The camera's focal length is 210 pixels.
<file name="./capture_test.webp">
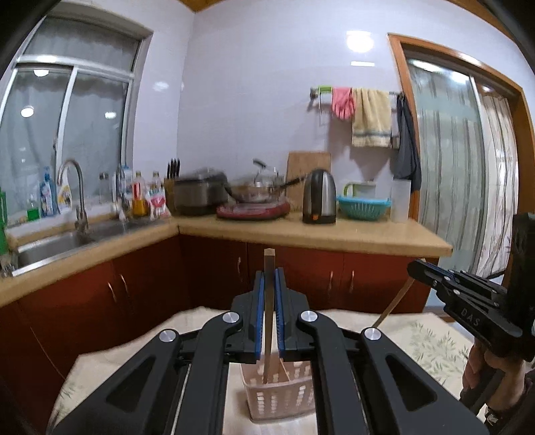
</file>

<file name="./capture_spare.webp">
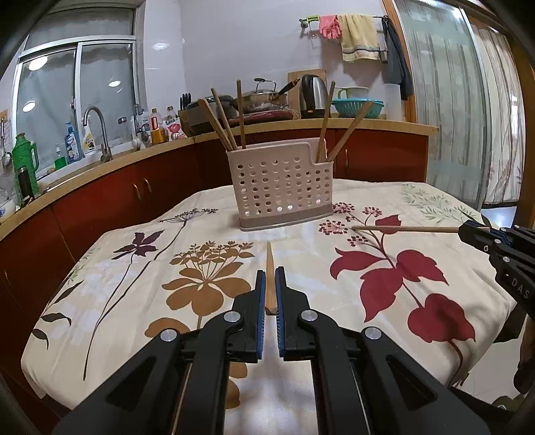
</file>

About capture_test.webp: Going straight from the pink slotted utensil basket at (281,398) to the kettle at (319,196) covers 71.2cm.
